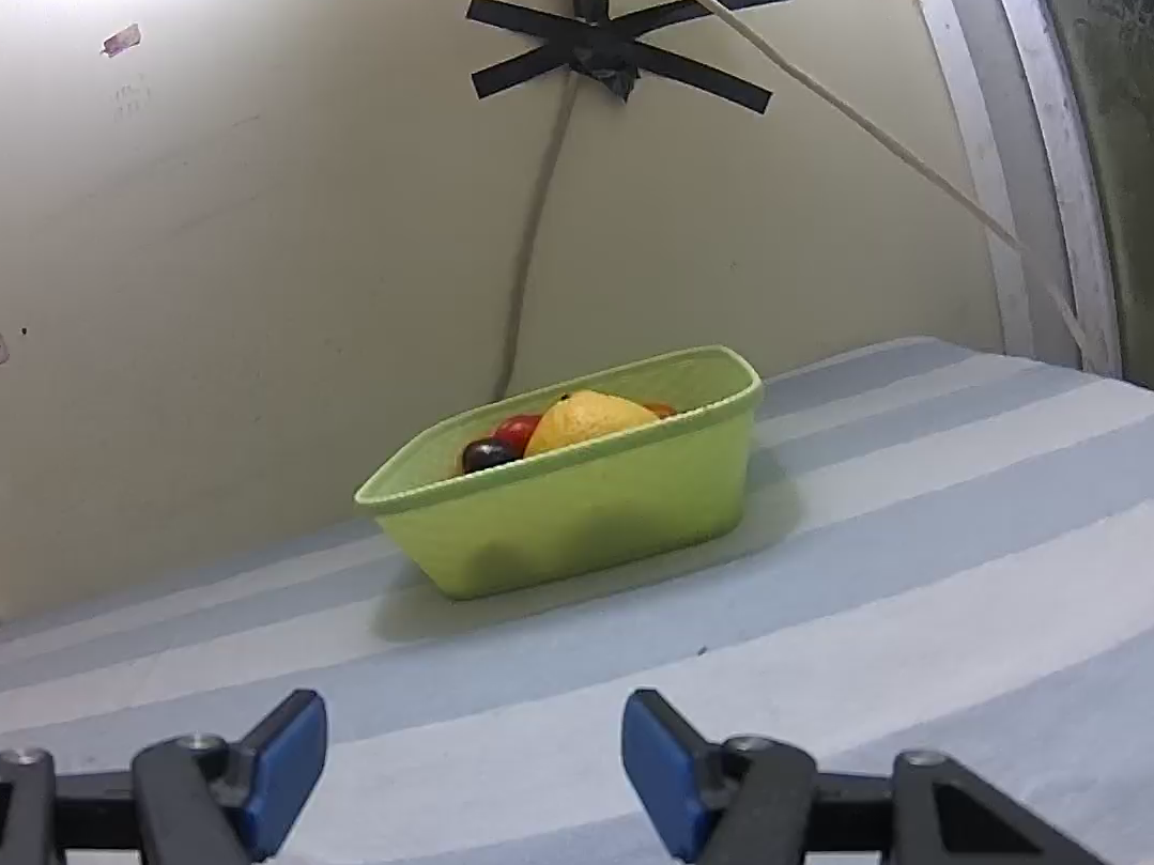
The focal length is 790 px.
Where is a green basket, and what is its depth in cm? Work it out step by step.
Position in the image: (663, 485)
Endpoints: (382, 527), (751, 430)
Apparent span = √((751 − 382)² + (527 − 430)²) = 382 px
True span ≈ 14.5 cm
Depth = focal length × true span ÷ apparent span = 790 × 14.5 ÷ 382 = 30.0 cm
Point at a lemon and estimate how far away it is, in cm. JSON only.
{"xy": [574, 418], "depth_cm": 30.0}
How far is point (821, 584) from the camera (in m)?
0.230
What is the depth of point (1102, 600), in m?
0.161
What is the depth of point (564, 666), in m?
0.243
